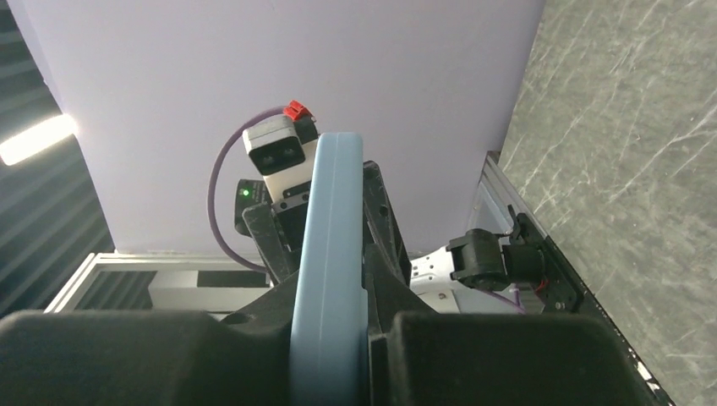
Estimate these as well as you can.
The camera sees the point at (376, 229) at a depth of 0.3 metres.
The camera sees the point at (21, 167) at a depth of 2.1 metres.
The camera sees the point at (27, 123) at a depth of 2.2 metres.
The point at (90, 243) appears at a camera distance of 2.7 metres.
Going straight from the point at (21, 167) to the point at (376, 229) covers 2.8 metres.
